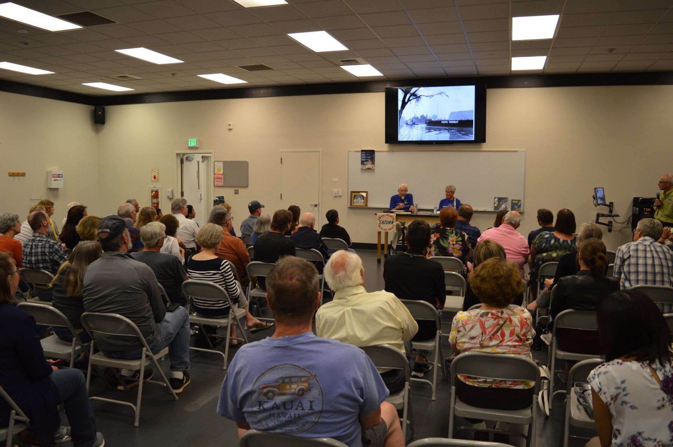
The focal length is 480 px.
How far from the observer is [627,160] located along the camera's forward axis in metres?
9.34

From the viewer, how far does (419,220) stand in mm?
4035

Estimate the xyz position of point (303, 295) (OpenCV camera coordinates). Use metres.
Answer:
(-0.12, 0.27, 1.78)

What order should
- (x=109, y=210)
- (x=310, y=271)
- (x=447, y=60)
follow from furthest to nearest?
(x=109, y=210) → (x=447, y=60) → (x=310, y=271)

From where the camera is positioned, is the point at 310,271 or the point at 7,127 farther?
the point at 7,127

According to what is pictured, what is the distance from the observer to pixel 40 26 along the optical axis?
272 inches

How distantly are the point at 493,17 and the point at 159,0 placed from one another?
164 inches

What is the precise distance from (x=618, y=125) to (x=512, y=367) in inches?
340

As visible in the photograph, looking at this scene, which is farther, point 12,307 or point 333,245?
point 333,245

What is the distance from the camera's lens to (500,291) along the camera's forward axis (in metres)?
2.64

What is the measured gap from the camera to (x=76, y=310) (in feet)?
11.5

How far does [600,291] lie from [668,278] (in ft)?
3.65

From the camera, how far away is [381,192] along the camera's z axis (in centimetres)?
1086

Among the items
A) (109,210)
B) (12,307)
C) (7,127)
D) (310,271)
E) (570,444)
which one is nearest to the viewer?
(310,271)

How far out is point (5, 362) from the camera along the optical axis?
2389mm

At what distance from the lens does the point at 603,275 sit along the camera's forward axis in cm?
339

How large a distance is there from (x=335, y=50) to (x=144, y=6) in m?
3.14

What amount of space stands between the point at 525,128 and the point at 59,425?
9458mm

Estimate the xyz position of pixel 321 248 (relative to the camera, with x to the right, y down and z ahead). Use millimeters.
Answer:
(-187, 301, 5922)

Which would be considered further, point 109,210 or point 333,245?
point 109,210

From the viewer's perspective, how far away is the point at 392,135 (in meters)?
10.5

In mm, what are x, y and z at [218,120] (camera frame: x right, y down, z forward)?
(-2961, -2586, 12148)

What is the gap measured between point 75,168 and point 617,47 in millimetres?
12736
